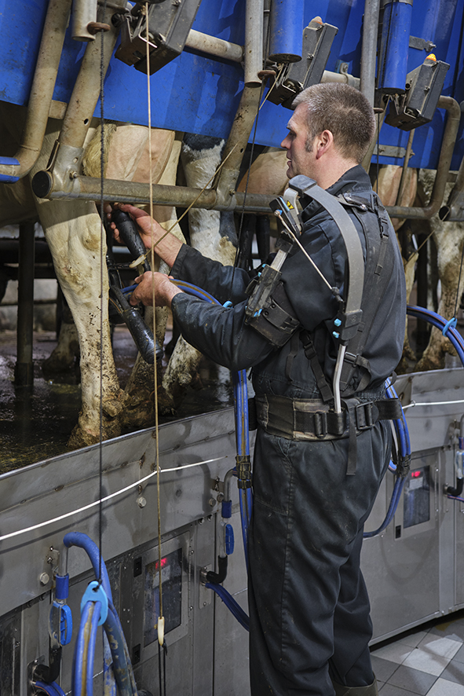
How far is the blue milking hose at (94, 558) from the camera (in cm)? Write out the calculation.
Opposite edges: (64, 537), (112, 598)
True size: about 17.1 cm
Apparent size = sqrt((112 - 64)^2 + (598 - 537)^2) = 78 px
Focal length: about 690 px
Distance from the camera = focal length * true size / apparent size = 690 * 17.1 / 78 = 151.3 cm
